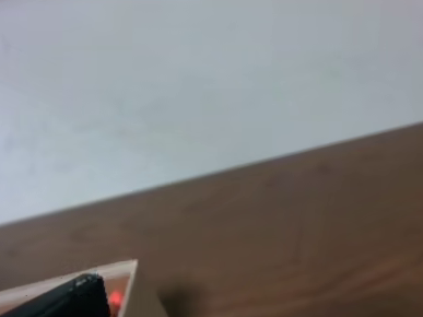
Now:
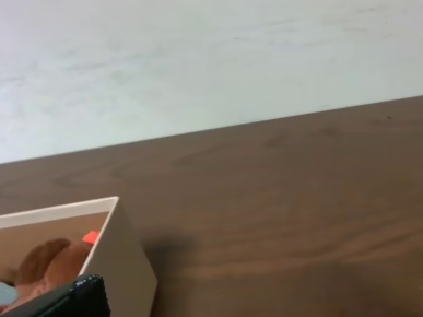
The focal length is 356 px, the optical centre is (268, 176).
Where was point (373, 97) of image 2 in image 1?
[360, 132]
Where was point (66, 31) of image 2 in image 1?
[71, 96]
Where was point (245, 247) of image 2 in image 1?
[253, 291]
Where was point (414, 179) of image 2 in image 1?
[404, 213]
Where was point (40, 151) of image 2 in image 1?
[51, 206]
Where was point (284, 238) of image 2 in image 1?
[289, 280]
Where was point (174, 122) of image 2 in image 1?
[176, 170]
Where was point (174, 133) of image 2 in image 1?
[176, 180]
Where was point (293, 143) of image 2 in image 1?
[290, 183]
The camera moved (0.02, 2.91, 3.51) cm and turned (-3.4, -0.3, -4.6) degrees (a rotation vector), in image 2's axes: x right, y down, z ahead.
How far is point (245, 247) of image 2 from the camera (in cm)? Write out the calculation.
In image 1: (253, 291)
Lens distortion: small
Without the rotation = (253, 291) rotated by (3.4, 0.3, 4.6) degrees = (247, 267)
Shift in y = 267 − 247 = 20 px
Pixels from centre = 267 − 176 = 91 px
Depth = (focal length × move down − pixels from centre × move ahead) / shift = (356 × 2.91 − 91 × 3.51) / 20 = (1035.96 − 319.41) / 20 = 716.55 / 20 = 35.8 cm
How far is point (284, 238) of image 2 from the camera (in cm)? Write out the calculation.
In image 1: (289, 280)
Lens distortion: small
Without the rotation = (289, 280) rotated by (3.4, 0.3, 4.6) degrees = (283, 259)
Shift in y = 259 − 238 = 21 px
Pixels from centre = 259 − 176 = 83 px
Depth = (focal length × move down − pixels from centre × move ahead) / shift = (356 × 2.91 − 83 × 3.51) / 21 = (1035.96 − 291.33) / 21 = 744.63 / 21 = 35.5 cm
